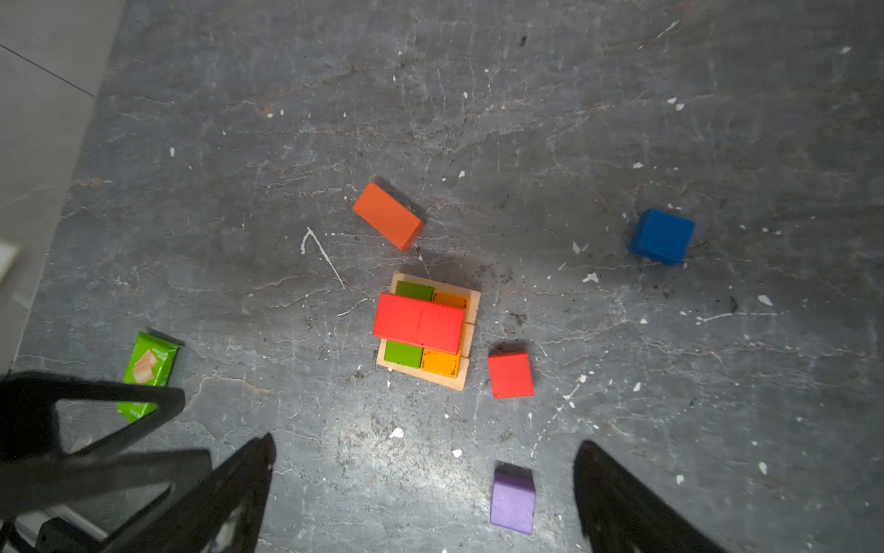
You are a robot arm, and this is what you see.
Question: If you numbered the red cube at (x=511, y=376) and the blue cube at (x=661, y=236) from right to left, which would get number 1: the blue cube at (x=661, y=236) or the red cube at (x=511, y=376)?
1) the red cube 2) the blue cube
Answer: 2

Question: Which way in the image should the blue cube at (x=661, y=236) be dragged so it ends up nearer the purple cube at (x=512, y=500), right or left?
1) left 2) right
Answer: 1

